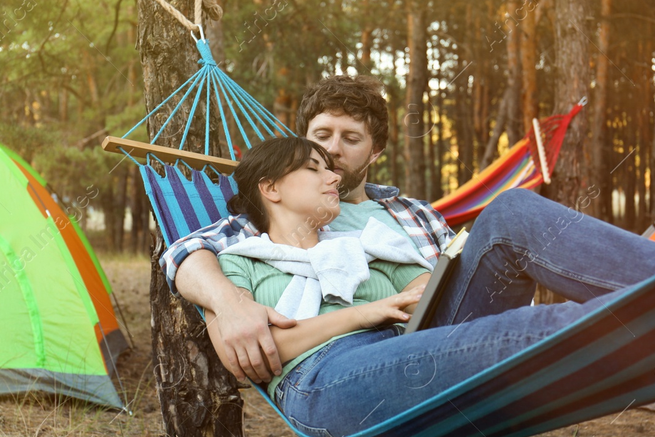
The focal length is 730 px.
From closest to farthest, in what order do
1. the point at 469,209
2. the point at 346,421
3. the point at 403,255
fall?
the point at 346,421 → the point at 403,255 → the point at 469,209

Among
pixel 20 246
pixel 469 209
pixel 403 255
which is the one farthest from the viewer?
pixel 469 209

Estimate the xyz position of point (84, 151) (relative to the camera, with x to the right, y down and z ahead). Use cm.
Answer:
(-276, -76, 813)

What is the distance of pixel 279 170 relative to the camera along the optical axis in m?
1.63

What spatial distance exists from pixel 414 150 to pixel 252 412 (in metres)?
5.20

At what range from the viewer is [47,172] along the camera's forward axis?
30.4 feet

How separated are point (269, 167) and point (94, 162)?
25.7 ft

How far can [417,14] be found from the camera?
8058 mm

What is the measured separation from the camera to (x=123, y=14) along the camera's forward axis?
1066 cm

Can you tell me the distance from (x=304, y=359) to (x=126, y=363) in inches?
103

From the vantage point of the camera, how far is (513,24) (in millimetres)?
8058

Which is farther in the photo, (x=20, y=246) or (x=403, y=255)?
(x=20, y=246)

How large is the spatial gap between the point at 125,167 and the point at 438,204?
7.71 metres

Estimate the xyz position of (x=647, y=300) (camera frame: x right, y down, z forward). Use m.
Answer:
(0.41, 0.10, 0.94)

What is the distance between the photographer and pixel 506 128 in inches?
328

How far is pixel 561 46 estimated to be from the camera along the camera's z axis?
182 inches

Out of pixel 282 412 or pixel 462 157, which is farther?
pixel 462 157

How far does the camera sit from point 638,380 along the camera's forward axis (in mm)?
1049

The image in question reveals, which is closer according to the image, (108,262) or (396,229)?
(396,229)

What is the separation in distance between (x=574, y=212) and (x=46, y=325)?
243cm

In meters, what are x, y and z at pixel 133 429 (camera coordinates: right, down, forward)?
(-0.75, 0.81, 2.72)

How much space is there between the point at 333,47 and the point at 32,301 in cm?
665

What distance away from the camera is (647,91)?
1134 cm
